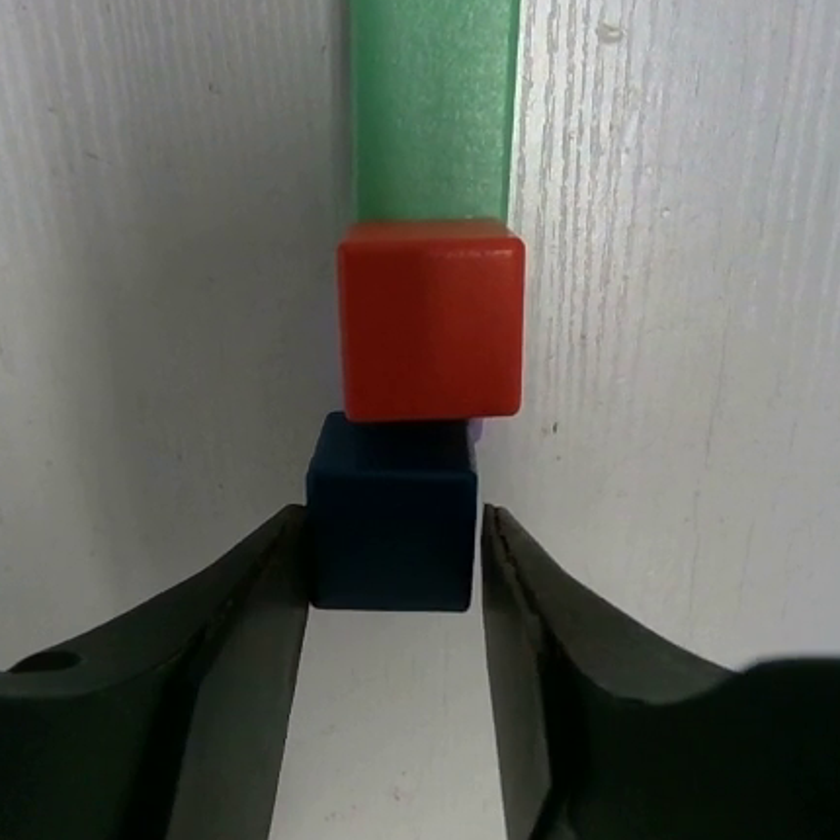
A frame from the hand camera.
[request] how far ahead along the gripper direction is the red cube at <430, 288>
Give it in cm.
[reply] 1.4 centimetres
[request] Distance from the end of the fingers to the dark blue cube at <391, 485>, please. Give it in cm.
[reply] 1.8 centimetres
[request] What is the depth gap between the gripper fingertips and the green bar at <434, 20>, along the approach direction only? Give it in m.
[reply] 0.060 metres
